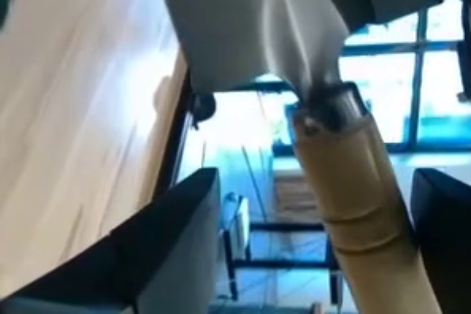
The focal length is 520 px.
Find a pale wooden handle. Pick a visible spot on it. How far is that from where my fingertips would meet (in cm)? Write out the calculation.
Where the fingertips would meet: pixel (327, 186), depth ≈ 10.9 cm
Pale wooden handle: pixel (346, 159), depth ≈ 9.6 cm
Ahead = object depth − fingertip depth = 9.6 − 10.9 = -1.3 cm
Right of the fingertips ≈ 0.2 cm
Down from the fingertips ≈ -0.7 cm
Straight-line distance = √(ahead² + right² + down²) = √((-1.3)² + 0.2² + (-0.7)²) = 1.5 cm
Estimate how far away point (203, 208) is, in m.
0.088
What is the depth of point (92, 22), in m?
0.513
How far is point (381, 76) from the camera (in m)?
4.960
